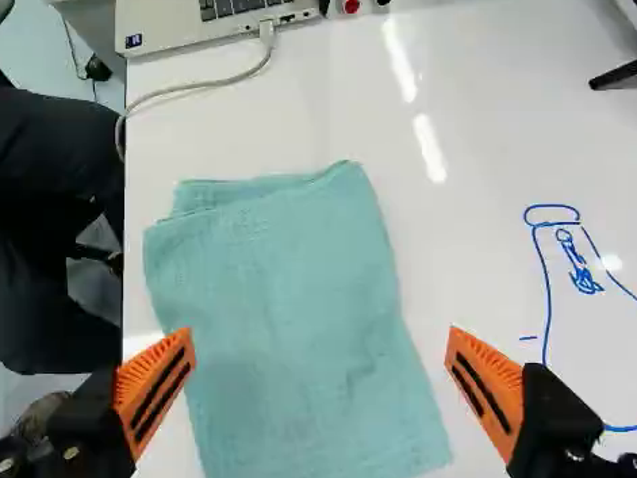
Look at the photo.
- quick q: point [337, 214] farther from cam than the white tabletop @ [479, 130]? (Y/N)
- N
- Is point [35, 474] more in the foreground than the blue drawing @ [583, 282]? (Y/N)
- Y
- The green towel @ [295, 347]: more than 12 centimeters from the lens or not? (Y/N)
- Y
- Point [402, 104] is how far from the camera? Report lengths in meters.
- The depth of point [402, 104] is 0.318 meters.
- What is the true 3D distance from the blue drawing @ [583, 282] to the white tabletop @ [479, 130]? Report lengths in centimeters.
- The straight-line distance between the blue drawing @ [583, 282] and the white tabletop @ [479, 130] is 15.4 centimeters.
